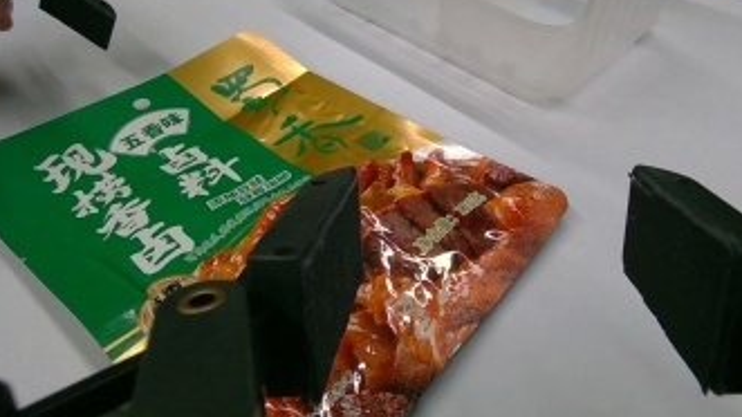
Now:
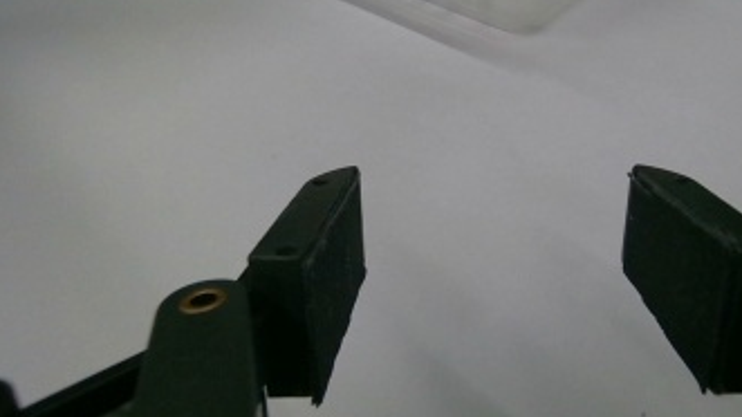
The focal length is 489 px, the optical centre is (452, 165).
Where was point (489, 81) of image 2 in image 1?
[508, 160]
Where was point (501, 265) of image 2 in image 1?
[509, 382]
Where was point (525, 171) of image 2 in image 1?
[540, 270]
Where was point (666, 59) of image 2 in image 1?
[692, 144]
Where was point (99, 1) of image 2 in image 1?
[122, 42]
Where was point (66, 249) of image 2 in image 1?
[66, 330]
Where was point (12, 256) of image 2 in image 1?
[11, 334]
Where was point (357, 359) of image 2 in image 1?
out of view
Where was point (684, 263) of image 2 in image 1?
on the gripper
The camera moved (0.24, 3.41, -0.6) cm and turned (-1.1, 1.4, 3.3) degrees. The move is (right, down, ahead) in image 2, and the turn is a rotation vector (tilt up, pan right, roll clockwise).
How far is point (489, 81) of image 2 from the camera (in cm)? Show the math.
Match in image 1: (508, 160)
Lens distortion: small
With the camera's turn undone = (508, 160) rotated by (1.1, -1.4, -3.3) degrees = (495, 148)
Disparity in y = 148 − 81 = 67 px
Pixels from centre = 148 − 165 = -17 px
Depth = (focal length × move down − pixels from centre × move ahead) / disparity = (489 × 3.41 − (-17) × (-0.6)) / 67 = (1667.49 − 10.2) / 67 = 1657.29 / 67 = 24.7 cm
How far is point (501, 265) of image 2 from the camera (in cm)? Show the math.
Match in image 1: (509, 382)
Lens distortion: small
With the camera's turn undone = (509, 382) rotated by (1.1, -1.4, -3.3) degrees = (508, 367)
Disparity in y = 367 − 265 = 102 px
Pixels from centre = 367 − 165 = 202 px
Depth = (focal length × move down − pixels from centre × move ahead) / disparity = (489 × 3.41 − 202 × (-0.6)) / 102 = (1667.49 − (-121.2)) / 102 = 1788.69 / 102 = 17.5 cm
